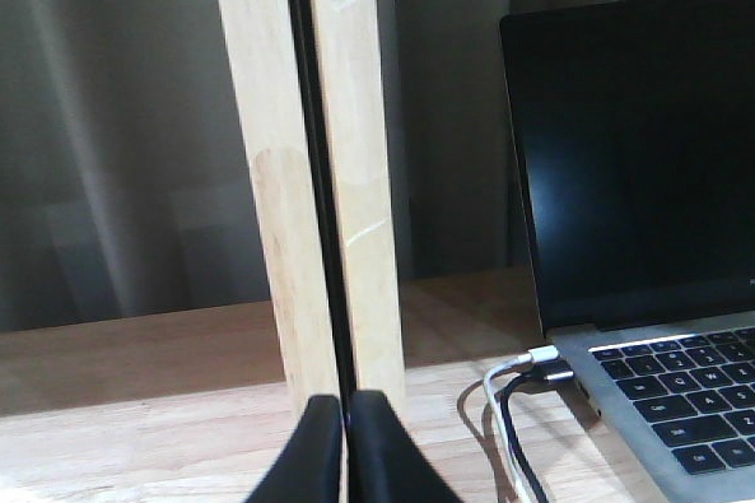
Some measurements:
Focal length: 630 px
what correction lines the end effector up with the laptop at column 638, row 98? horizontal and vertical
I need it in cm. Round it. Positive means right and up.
+20, +3
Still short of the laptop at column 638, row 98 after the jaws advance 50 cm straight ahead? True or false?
false
